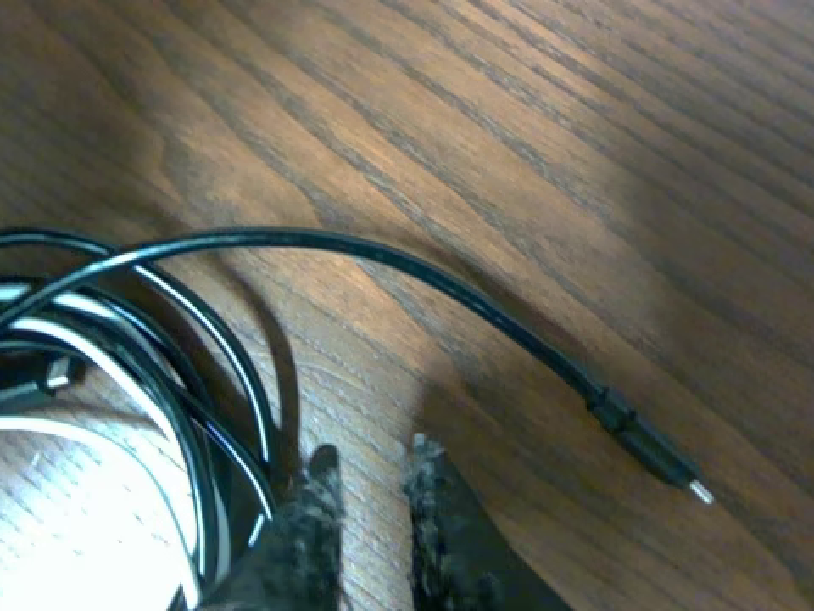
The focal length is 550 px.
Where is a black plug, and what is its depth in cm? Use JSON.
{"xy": [638, 438], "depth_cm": 12.3}
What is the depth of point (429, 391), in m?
0.130
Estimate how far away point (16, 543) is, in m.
0.132
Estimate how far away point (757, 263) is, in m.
0.129
